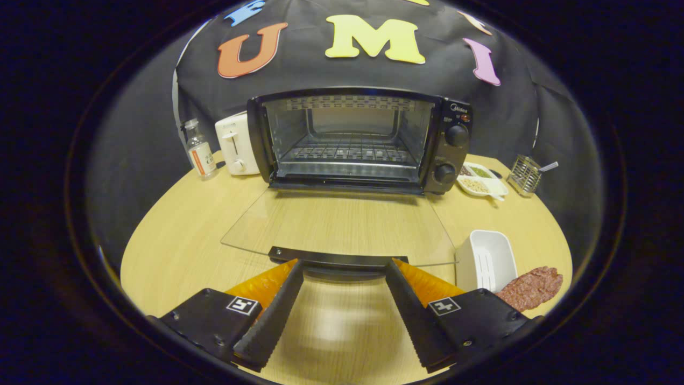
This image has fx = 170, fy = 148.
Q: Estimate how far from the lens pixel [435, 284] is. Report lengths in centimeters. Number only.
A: 8.9
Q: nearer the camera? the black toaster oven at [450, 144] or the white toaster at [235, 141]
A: black toaster oven
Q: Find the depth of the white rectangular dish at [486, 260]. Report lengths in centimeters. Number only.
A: 15.9
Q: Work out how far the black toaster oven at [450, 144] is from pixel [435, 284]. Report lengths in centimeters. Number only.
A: 22.1
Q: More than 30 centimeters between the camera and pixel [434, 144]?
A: no
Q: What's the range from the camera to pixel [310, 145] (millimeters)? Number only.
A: 369
